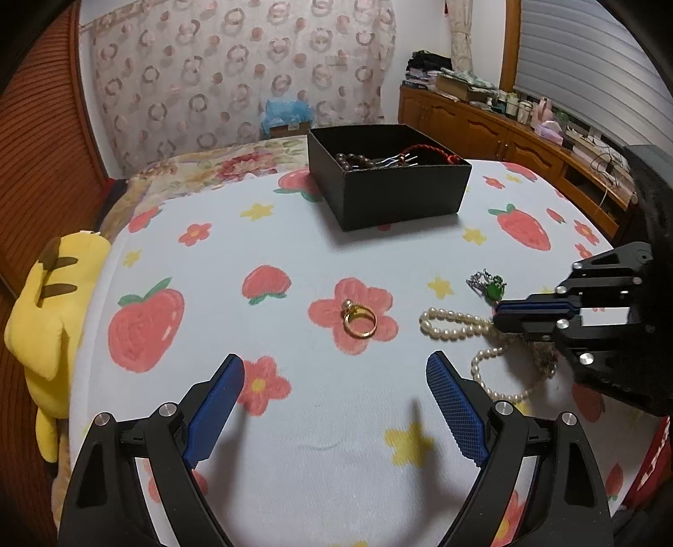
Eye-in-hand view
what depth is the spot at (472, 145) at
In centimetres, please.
I'd estimate 130.7 cm.
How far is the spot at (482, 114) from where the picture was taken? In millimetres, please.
The camera is 1121 mm from the spot at (482, 114).
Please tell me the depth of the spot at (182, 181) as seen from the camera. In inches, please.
About 35.1 in from the camera.
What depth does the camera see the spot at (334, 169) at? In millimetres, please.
It's 195 mm away.
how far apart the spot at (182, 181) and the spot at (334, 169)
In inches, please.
Around 39.9 in, point to point.
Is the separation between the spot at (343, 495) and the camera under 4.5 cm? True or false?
False.
